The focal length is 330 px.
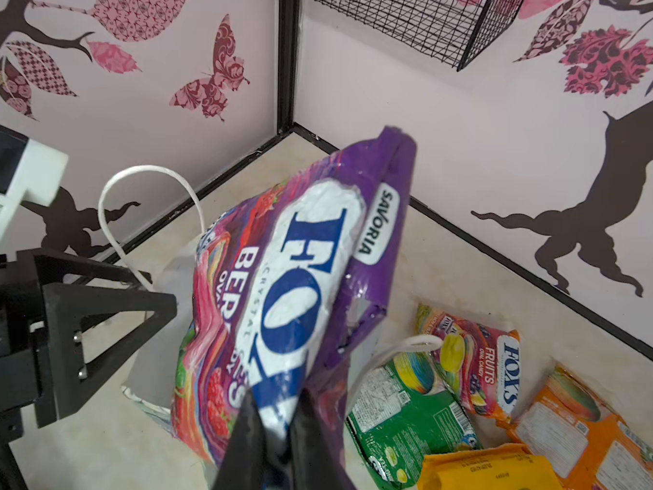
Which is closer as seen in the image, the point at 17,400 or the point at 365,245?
the point at 365,245

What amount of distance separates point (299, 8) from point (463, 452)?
71.6 cm

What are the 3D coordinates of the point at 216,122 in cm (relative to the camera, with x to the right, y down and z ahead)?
(-23.1, -23.8, 63.2)

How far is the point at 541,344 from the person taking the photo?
1.875ft

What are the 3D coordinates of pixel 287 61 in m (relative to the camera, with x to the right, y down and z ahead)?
(-0.086, -0.371, 0.669)

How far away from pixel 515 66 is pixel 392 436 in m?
0.50

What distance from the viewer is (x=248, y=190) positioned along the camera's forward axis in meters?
0.66

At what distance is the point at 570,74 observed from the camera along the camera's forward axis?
0.47 metres

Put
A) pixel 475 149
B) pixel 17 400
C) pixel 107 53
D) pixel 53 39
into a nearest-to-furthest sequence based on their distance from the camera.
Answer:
pixel 17 400
pixel 53 39
pixel 107 53
pixel 475 149

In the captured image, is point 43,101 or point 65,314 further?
point 43,101

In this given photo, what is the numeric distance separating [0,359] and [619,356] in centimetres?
74.2

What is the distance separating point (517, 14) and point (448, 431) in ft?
1.67

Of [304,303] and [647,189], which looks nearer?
[304,303]

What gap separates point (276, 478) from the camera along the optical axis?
7.8 centimetres

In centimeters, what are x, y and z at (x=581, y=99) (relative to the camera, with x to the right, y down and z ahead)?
(33.4, -18.5, 48.0)

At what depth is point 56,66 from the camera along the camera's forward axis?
0.35 metres

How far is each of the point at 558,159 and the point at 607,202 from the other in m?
0.09

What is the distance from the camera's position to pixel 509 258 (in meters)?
0.68

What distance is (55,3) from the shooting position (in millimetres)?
316

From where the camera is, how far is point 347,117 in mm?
704

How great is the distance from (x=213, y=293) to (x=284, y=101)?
0.70m

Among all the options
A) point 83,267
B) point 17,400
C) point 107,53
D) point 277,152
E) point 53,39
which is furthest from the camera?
point 277,152

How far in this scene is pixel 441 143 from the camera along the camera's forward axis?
622mm
